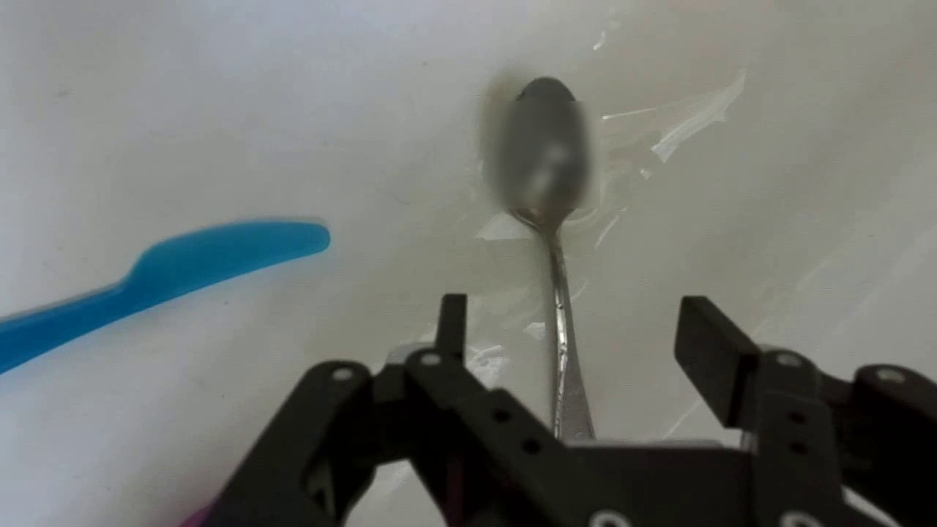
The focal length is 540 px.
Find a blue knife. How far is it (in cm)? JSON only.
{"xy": [183, 265], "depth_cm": 21.8}
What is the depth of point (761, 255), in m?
0.27
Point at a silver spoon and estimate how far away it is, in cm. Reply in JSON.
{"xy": [547, 187], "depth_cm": 24.4}
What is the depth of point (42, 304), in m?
0.21
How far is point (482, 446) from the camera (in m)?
0.09
